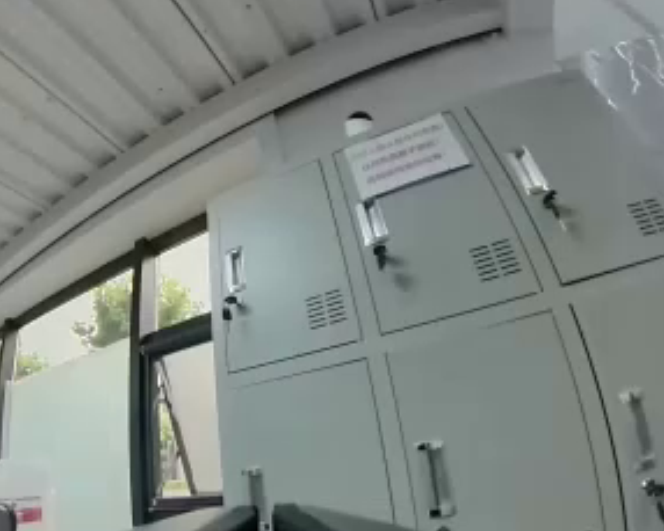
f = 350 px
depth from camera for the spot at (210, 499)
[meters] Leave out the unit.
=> 1.29
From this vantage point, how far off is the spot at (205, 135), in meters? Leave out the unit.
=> 1.68
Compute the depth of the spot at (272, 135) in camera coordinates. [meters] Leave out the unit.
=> 1.60
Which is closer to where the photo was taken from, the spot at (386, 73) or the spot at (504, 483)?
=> spot at (504, 483)
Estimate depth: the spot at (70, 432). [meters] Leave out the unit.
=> 1.68
